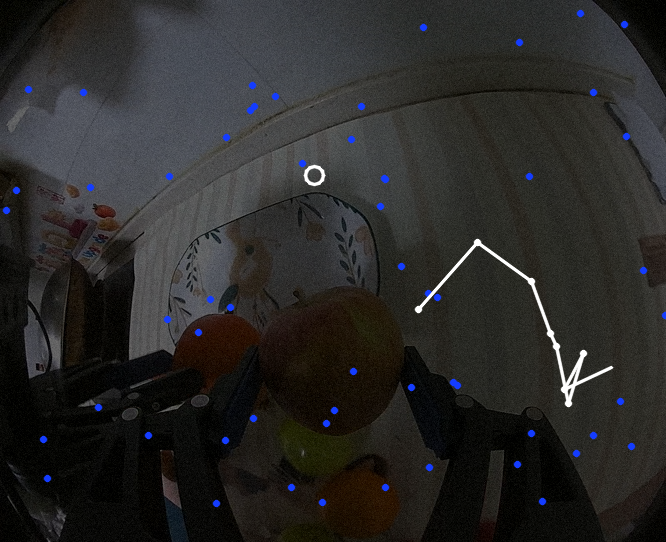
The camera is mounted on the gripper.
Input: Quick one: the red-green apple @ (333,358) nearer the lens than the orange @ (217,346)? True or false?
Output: true
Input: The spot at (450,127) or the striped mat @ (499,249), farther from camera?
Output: the spot at (450,127)
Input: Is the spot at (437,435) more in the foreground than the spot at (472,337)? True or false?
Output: true
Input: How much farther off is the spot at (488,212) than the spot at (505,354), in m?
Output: approx. 0.027 meters
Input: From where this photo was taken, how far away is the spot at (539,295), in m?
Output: approx. 0.151 meters
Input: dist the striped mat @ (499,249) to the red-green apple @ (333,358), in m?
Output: approx. 0.167 meters
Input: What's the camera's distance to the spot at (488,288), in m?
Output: approx. 0.171 meters
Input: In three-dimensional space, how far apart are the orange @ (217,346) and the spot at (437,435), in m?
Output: approx. 0.138 meters
